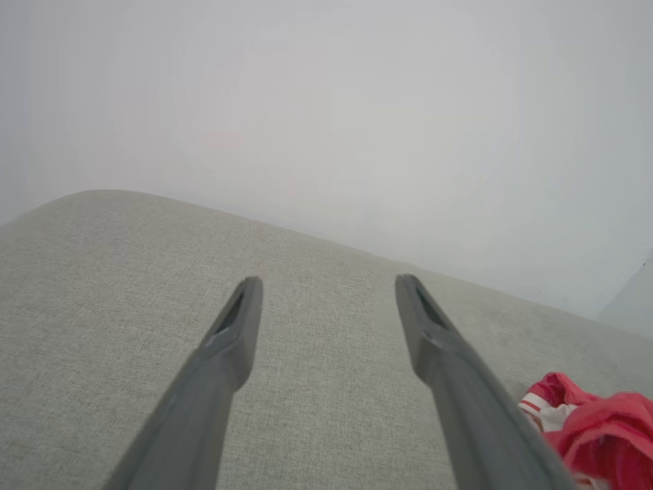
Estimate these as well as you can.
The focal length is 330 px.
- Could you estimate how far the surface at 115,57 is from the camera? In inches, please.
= 20
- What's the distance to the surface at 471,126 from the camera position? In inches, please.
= 22
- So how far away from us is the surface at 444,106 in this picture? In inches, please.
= 22
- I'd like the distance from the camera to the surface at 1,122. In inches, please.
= 22
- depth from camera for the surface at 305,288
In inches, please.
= 14
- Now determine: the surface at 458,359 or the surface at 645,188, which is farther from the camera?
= surface at 645,188
